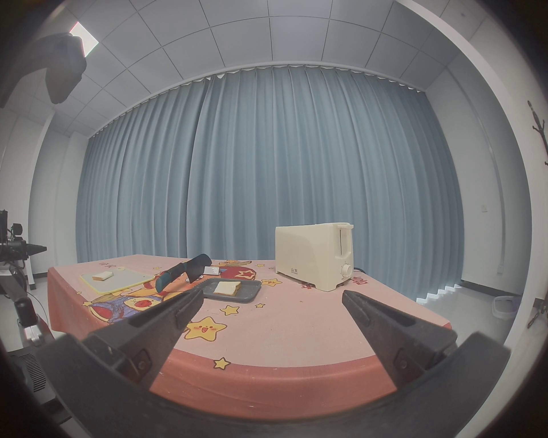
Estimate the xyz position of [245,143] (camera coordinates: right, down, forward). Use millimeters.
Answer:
(-269, -702, 1280)

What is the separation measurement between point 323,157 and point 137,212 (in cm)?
203.7

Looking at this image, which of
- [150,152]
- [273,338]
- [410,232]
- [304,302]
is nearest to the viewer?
[273,338]

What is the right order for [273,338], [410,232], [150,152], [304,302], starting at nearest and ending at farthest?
[273,338]
[304,302]
[410,232]
[150,152]

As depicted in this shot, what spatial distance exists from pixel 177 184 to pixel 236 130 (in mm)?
774

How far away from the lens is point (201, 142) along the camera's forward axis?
4.194 feet

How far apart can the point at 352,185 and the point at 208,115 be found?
162.3 centimetres

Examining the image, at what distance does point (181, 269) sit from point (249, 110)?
1.580 metres

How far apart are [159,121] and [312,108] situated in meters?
1.834

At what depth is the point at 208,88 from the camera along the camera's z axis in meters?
1.345

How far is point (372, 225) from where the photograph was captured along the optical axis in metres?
1.153

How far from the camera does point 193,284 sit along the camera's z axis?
1.216 ft

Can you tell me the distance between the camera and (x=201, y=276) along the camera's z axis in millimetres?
449

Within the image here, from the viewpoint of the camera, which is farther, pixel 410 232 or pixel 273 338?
pixel 410 232

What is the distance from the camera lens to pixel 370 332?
6.4 cm

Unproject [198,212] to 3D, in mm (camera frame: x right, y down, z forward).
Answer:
(-687, -67, 1263)

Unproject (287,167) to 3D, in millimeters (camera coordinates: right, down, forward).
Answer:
(113, -444, 1236)

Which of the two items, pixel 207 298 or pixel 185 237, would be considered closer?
pixel 207 298

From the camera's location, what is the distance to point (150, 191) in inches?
51.98

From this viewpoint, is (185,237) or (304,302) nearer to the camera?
(304,302)

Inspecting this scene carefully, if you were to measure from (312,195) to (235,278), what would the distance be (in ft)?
3.213

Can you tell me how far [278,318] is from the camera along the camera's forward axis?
0.226 m

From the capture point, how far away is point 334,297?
287 mm
